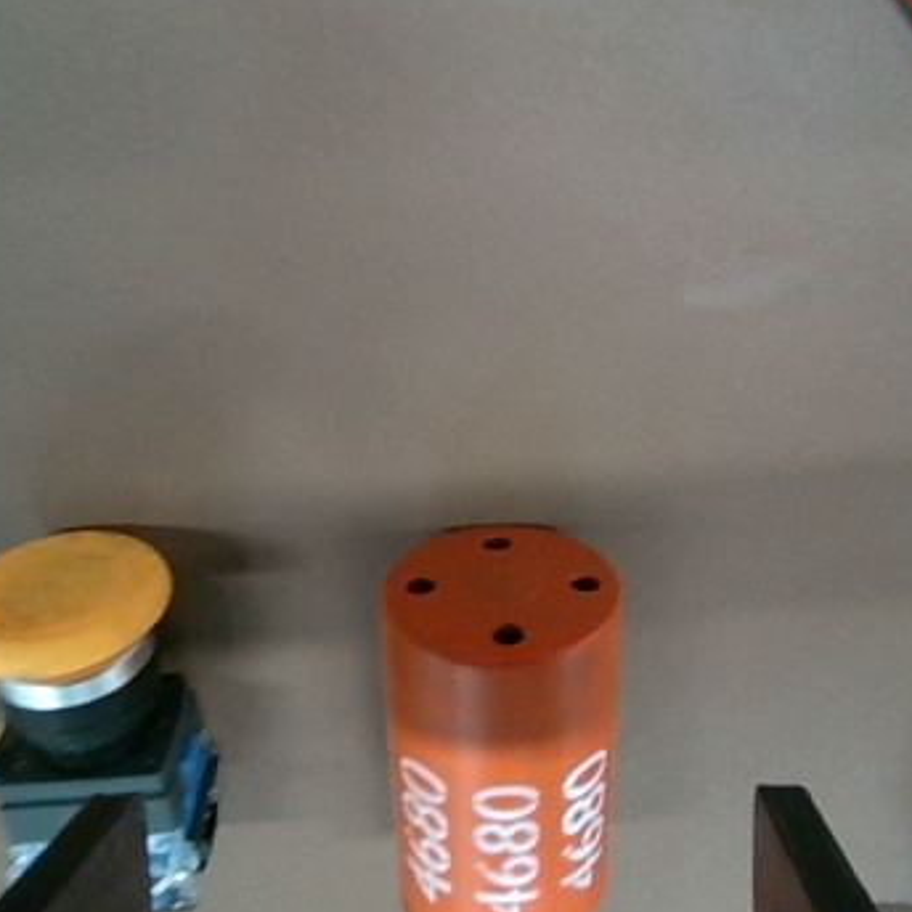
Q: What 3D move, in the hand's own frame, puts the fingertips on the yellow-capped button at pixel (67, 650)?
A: The gripper should go 69 millimeters left, 21 millimeters up and 15 millimeters forward.
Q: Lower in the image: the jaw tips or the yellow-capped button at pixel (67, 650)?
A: The jaw tips are lower in the image.
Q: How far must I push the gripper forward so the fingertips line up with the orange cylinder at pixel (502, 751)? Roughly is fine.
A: The orange cylinder at pixel (502, 751): 1 centimeter.
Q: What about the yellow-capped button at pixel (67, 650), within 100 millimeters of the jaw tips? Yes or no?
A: yes
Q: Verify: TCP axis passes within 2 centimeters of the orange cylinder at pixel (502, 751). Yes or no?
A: yes
